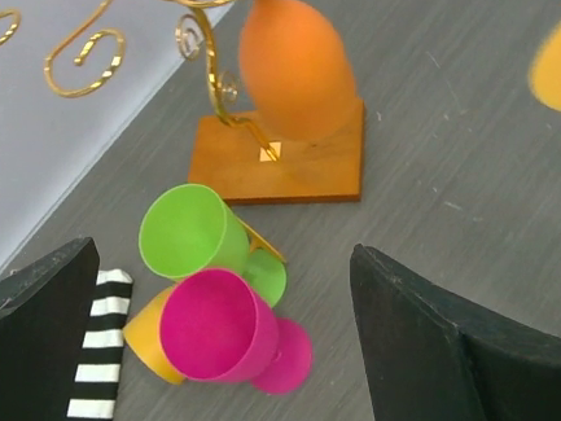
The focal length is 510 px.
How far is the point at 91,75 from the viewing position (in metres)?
0.666

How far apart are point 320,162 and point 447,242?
15.6cm

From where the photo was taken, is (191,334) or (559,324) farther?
(559,324)

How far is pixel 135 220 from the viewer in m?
0.646

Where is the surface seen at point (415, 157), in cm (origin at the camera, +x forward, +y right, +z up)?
(55.8, 14.3, 5.7)

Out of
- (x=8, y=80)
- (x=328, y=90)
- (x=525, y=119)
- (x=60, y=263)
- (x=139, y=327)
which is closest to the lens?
(x=60, y=263)

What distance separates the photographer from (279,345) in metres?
0.520

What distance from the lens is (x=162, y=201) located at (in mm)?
441

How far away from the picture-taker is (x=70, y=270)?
0.396 feet

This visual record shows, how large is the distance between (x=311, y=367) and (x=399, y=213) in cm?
18.0

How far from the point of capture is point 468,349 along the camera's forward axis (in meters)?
0.082

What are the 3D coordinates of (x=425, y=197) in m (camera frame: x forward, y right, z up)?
(0.537, 0.148, 0.014)

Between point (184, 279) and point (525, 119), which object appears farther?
point (525, 119)

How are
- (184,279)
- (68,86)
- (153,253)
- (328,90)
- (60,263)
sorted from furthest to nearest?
(68,86) → (153,253) → (184,279) → (328,90) → (60,263)

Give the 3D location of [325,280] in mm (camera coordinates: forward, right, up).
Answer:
(536, 46, -72)

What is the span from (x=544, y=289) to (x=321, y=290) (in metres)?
0.200

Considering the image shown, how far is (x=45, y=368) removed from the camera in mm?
105

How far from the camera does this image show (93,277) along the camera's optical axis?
144 mm

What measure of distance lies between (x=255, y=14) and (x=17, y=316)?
279 mm

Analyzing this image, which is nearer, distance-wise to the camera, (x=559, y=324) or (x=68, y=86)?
(x=559, y=324)

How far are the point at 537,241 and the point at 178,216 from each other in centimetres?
33.0

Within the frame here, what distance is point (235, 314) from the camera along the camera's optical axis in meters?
0.453

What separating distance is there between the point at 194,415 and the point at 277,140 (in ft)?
1.035
